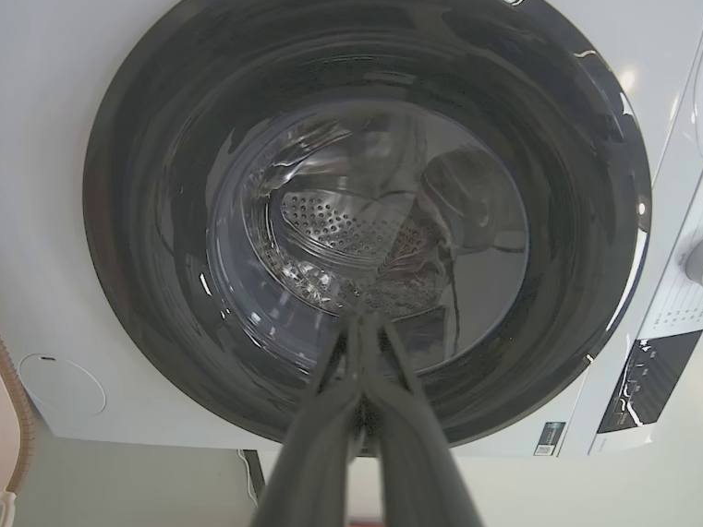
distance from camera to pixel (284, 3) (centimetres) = 37.4
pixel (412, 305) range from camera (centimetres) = 53.2
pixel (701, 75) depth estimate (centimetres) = 40.0
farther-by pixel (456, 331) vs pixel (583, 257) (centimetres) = 11.9
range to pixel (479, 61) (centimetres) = 36.2
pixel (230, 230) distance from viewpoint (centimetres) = 46.2
